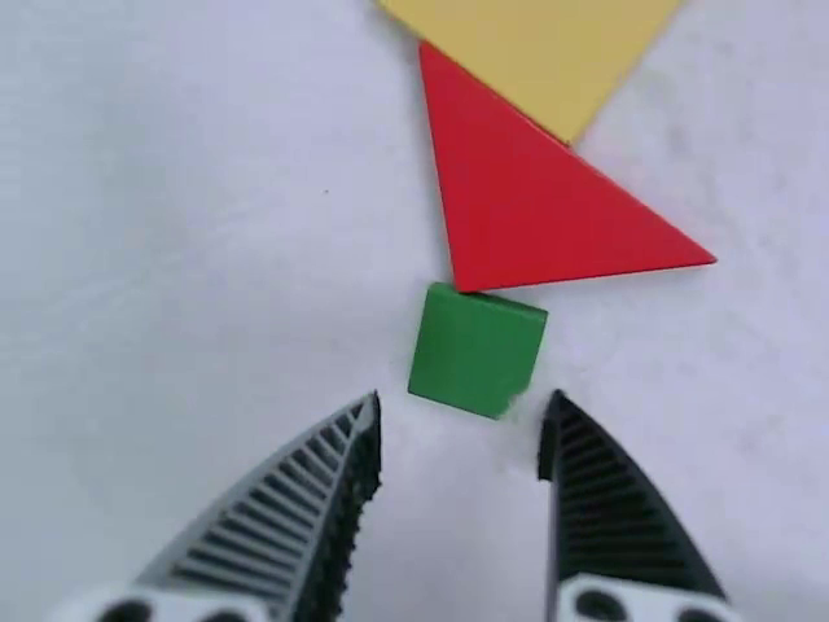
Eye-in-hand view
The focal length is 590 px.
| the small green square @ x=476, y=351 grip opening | 33 mm |
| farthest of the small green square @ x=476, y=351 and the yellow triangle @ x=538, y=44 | the small green square |
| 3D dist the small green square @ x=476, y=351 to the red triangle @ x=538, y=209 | 42 mm |
